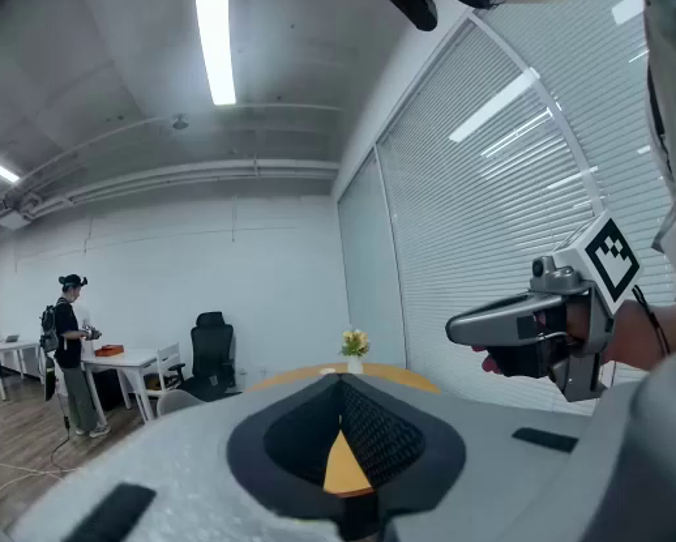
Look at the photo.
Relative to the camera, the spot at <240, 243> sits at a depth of 96 in.
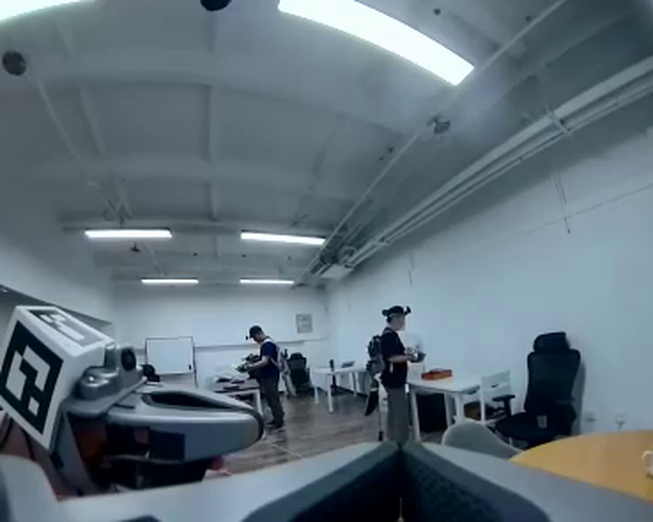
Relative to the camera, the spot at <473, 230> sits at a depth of 119 in.
